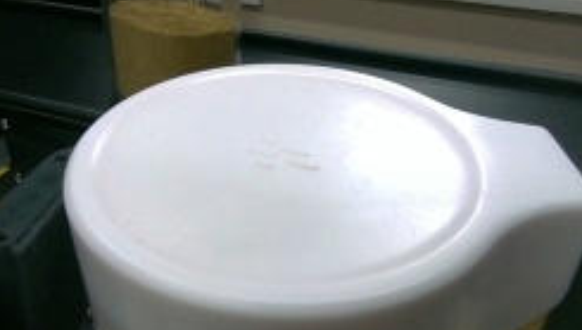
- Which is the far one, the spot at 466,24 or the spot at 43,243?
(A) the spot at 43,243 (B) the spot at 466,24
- (B)
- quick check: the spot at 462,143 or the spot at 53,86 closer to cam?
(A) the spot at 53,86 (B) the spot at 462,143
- (B)
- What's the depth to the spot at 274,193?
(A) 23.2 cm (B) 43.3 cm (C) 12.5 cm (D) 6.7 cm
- (D)
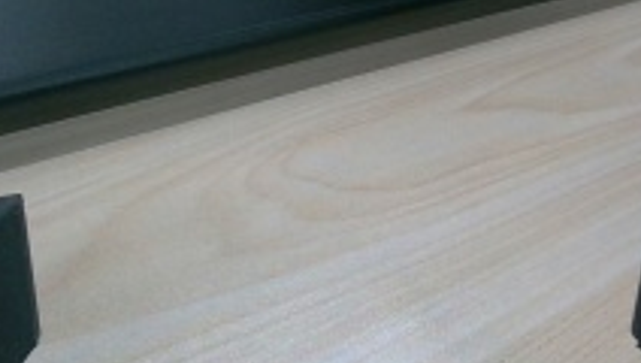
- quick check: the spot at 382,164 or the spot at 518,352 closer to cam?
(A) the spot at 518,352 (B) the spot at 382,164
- (A)
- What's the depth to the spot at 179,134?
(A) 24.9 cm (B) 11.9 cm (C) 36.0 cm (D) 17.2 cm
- (A)
